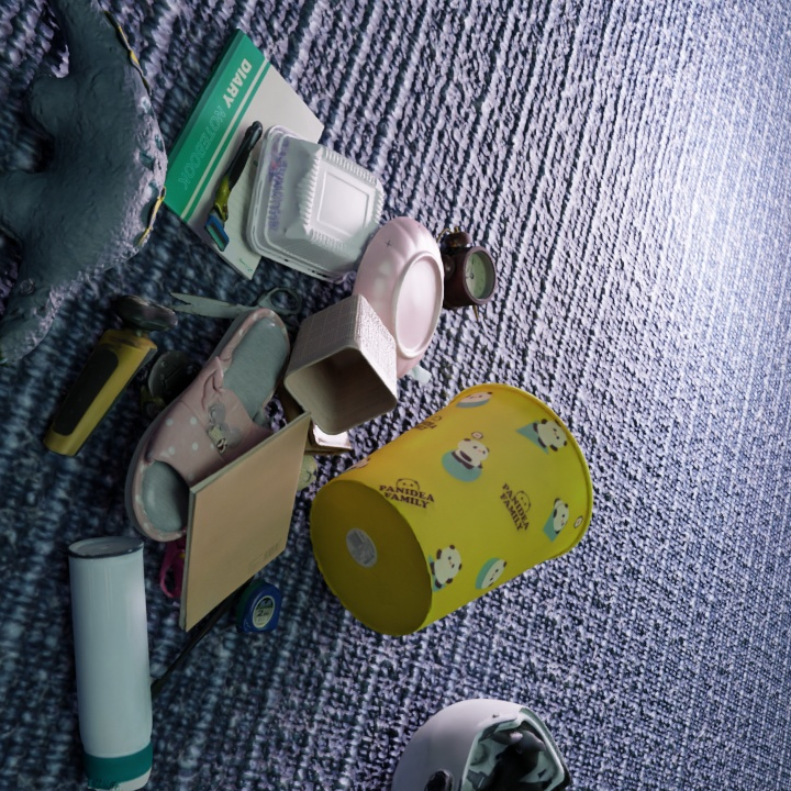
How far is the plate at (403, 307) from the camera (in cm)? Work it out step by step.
Edge pixels: (399, 217), (399, 377)
True size parallel to the image plane ≈ 18.3 cm
Apparent size = 377 − 217 = 160 px
Focal length ≈ 1010 px
Distance = focal length × true size ÷ apparent size = 1010 × 18.3 ÷ 160 = 115.5 cm
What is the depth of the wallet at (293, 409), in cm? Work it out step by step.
Edge pixels: (277, 390), (351, 451)
True size parallel to the image plane ≈ 10.2 cm
Apparent size = √((351 − 277)² + (451 − 390)²) = 96 px
Distance = focal length × true size ÷ apparent size = 1010 × 10.2 ÷ 96 = 107.3 cm
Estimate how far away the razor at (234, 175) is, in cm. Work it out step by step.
Edge pixels: (256, 121), (216, 248)
True size parallel to the image plane ≈ 13.3 cm
Apparent size = √((256 − 216)² + (248 − 121)²) = 133 px
Distance = focal length × true size ÷ apparent size = 1010 × 13.3 ÷ 133 = 101.0 cm
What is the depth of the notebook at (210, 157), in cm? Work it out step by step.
Edge pixels: (239, 30), (252, 277)
True size parallel to the image plane ≈ 25.3 cm
Apparent size = √((252 − 239)² + (277 − 30)²) = 247 px
Distance = focal length × true size ÷ apparent size = 1010 × 25.3 ÷ 247 = 103.5 cm
